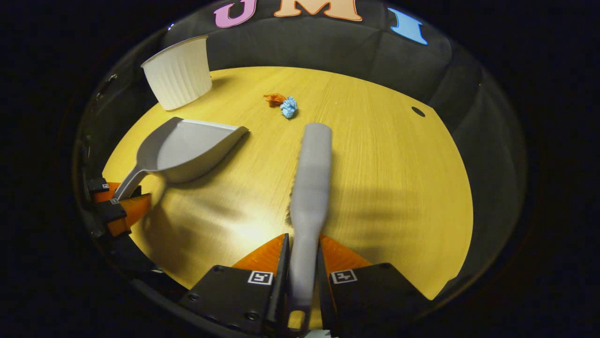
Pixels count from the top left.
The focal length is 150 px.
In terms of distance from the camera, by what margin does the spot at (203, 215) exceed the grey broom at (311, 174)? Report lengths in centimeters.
3.0 cm
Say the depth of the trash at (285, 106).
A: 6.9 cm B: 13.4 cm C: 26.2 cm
C
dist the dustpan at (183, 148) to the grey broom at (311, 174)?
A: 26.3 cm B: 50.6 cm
A
